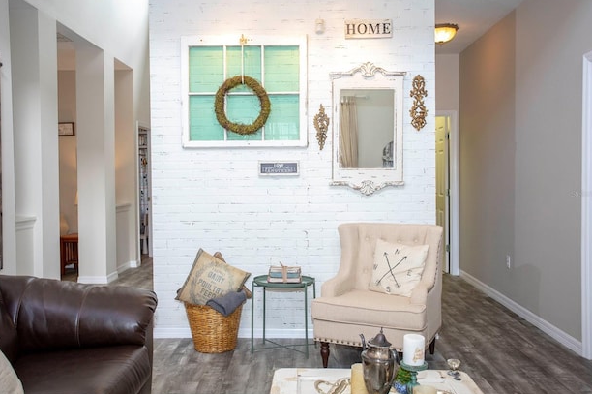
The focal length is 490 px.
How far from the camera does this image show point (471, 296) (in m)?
5.15

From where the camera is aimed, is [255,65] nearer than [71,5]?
Yes

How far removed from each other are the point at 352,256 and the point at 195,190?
1294mm

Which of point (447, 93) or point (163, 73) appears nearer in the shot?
point (163, 73)

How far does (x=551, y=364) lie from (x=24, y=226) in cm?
431

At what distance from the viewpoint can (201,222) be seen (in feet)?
12.5

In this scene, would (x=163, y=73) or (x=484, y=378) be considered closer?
(x=484, y=378)

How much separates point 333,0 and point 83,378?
304 cm

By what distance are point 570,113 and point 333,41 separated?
179 cm

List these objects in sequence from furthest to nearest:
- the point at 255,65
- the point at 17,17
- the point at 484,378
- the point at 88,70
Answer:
1. the point at 88,70
2. the point at 17,17
3. the point at 255,65
4. the point at 484,378

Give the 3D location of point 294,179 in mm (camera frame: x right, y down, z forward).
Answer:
(-11, -133, 3777)

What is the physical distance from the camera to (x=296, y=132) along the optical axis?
374cm

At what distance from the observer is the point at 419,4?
368cm

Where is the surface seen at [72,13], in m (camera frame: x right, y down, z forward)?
(-2.34, -1.92, 5.16)

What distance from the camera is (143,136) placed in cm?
784

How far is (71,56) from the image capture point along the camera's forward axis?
6803 millimetres

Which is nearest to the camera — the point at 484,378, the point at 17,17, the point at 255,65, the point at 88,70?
the point at 484,378

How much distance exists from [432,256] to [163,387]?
6.17ft

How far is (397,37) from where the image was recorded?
3707 mm

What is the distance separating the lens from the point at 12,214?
3812 mm

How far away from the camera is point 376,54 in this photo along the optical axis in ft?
12.2

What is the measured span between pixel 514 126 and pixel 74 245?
546 cm

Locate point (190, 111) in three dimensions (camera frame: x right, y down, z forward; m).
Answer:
(-0.80, -0.65, 3.75)
